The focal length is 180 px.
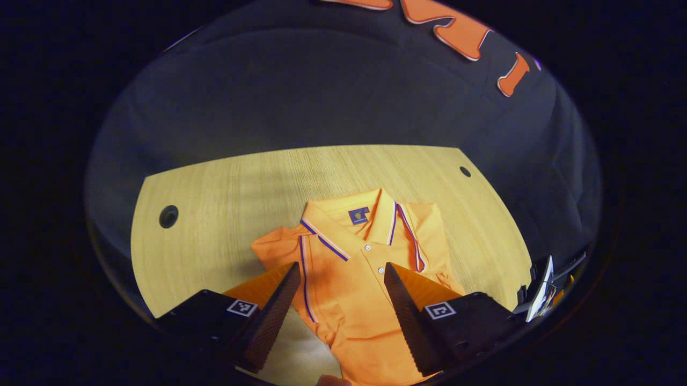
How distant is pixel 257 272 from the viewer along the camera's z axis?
0.21 metres

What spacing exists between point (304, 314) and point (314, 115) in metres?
0.38

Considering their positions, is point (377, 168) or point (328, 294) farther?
point (377, 168)

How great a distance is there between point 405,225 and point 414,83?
32.6cm

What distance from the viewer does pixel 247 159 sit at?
0.33m

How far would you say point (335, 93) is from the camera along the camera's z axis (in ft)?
0.84

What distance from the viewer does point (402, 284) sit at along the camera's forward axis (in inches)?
4.16

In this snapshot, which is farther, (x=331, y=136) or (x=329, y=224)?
(x=331, y=136)

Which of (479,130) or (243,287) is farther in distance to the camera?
(479,130)

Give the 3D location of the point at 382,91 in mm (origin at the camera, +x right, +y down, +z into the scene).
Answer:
(76, -230, 267)

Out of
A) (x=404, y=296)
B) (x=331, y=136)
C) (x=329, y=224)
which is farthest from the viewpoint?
(x=331, y=136)

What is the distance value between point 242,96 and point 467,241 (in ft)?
1.86

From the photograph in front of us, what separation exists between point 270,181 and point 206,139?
17.8 cm

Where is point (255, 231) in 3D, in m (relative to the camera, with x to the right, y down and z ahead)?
(-0.141, 0.064, 0.246)

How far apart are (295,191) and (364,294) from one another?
9.16 inches

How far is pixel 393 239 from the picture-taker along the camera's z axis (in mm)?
283

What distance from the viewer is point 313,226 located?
267mm

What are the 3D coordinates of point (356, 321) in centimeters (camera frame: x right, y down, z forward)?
(1.9, 20.6, 18.5)

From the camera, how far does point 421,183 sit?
1.325 feet

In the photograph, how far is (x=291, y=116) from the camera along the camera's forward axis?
0.926 feet

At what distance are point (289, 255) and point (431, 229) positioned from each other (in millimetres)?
258

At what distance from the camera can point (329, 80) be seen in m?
0.23

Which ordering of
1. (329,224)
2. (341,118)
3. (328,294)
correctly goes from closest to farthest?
(328,294)
(329,224)
(341,118)
